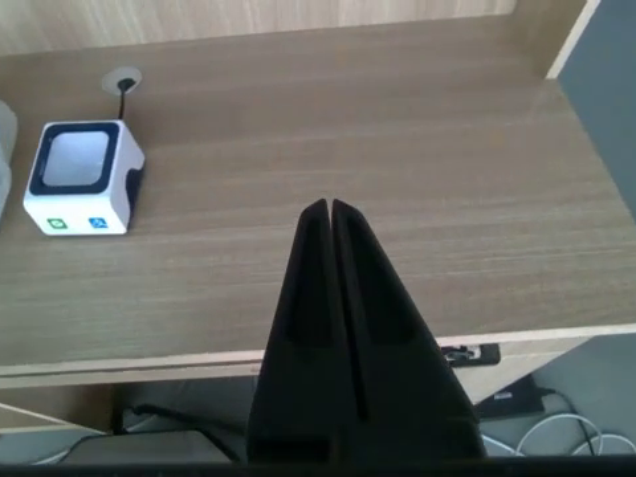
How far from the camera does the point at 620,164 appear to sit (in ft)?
4.613

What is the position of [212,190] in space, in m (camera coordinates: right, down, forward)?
(-0.119, -0.055, 0.481)

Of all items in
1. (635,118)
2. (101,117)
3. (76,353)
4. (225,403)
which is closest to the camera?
(76,353)

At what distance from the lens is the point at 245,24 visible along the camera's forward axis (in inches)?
24.50

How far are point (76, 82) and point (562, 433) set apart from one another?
1257 mm

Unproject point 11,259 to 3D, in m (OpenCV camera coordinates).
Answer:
(-0.324, 0.022, 0.433)

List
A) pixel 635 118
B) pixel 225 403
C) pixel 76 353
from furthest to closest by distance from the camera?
pixel 635 118
pixel 225 403
pixel 76 353

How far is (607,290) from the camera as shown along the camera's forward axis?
438 millimetres

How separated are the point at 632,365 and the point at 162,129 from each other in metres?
1.268

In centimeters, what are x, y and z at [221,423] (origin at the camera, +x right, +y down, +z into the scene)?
(-23.0, 44.4, 101.6)

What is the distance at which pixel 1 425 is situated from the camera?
0.991 metres

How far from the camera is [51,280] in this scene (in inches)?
16.69

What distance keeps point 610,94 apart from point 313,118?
58.75 inches

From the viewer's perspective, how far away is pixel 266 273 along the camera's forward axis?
43.4 centimetres

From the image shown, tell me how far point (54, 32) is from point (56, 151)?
0.934ft

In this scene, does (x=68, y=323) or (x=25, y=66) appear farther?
(x=25, y=66)

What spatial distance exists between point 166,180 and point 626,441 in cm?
120.4

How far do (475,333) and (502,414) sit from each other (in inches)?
32.42

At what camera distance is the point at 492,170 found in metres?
0.503

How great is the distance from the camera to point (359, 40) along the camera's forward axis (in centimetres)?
60.8

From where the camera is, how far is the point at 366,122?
0.533 metres

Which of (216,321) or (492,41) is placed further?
(492,41)

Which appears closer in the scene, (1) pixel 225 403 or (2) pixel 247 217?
(2) pixel 247 217
